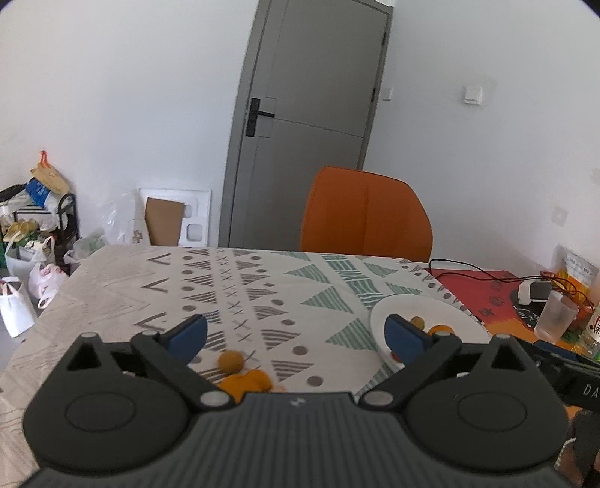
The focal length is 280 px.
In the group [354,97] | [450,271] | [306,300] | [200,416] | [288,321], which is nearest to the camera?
[200,416]

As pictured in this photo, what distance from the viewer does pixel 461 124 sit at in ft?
3.233

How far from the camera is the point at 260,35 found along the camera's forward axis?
1258mm

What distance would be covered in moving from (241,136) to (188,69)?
535 millimetres

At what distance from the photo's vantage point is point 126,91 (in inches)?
46.65

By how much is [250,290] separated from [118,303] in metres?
0.196

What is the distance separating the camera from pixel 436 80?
1096mm

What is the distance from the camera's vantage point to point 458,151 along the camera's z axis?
1.025 meters

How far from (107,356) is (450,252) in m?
1.251

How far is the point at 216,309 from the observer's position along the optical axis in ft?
1.169

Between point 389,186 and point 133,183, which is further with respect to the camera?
point 133,183

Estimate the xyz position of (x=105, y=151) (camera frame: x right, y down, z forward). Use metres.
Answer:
(-1.149, -0.590, 1.292)

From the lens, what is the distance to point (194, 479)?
34 mm

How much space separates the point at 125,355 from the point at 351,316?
350 millimetres

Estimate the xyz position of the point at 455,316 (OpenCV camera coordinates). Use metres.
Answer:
(0.250, 0.104, 0.387)

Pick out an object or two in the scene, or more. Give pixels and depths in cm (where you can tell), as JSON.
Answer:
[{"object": "orange chair", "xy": [366, 218], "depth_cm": 88.3}, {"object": "small brownish-yellow fruit", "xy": [231, 361], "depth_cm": 26.1}, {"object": "plate", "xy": [398, 312]}, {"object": "clear glass", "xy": [555, 319]}]

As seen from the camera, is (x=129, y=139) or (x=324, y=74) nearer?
(x=129, y=139)

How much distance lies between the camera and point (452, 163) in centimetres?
106.7
